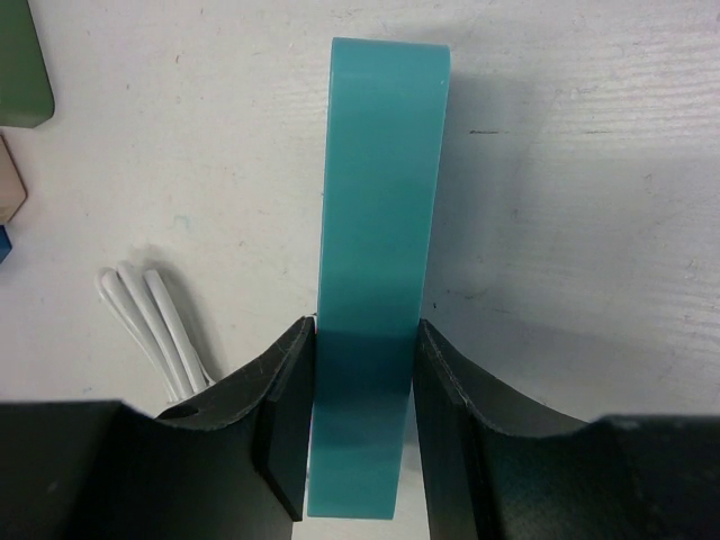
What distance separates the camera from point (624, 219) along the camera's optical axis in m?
0.134

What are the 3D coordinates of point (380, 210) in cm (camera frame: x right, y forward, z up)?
(0.3, 12.0, 1.8)

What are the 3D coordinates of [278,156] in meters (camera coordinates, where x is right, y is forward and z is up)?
(-0.040, 0.197, 0.054)

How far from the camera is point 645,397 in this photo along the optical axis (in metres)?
0.142

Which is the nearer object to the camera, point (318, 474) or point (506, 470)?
point (506, 470)

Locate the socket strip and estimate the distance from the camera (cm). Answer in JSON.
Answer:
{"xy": [161, 326], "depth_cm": 26.4}

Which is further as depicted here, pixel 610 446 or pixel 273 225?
pixel 273 225

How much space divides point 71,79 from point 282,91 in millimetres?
168

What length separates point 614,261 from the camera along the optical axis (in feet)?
0.453

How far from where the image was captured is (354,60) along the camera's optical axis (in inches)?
4.27

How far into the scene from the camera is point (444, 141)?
0.157 metres

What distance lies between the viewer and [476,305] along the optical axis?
0.540ft

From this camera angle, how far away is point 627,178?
0.131m

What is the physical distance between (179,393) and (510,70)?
9.68 inches

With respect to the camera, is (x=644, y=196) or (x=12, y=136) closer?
(x=644, y=196)

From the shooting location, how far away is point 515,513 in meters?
0.053

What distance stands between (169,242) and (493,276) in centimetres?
18.3

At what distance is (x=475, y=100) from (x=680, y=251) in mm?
79
